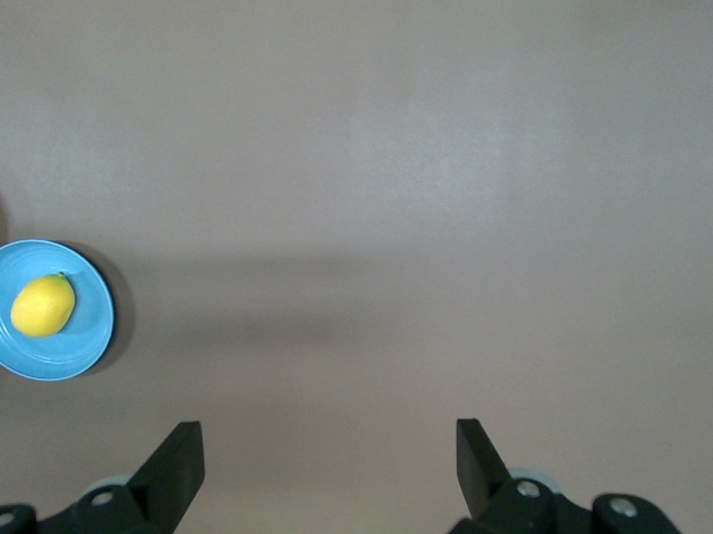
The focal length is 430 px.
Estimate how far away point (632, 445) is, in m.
0.611
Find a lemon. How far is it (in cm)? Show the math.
Pixel: (42, 306)
Endpoints: (25, 287), (63, 325)
Apparent size = sqrt((63 - 25)^2 + (325 - 287)^2) = 54 px
Real size ≈ 6.7 cm
Distance = focal length * real size / apparent size = 430 * 6.7 / 54 = 53.4 cm
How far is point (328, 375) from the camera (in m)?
0.610
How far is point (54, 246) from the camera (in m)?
0.575
